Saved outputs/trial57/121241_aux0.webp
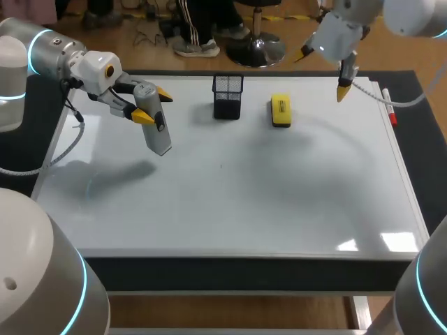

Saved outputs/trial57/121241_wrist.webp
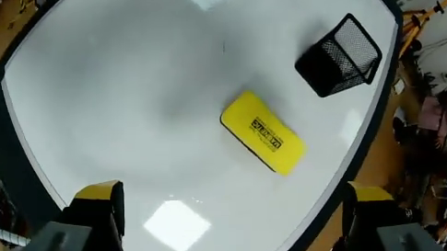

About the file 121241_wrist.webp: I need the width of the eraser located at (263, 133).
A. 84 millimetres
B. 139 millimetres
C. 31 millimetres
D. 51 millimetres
D.
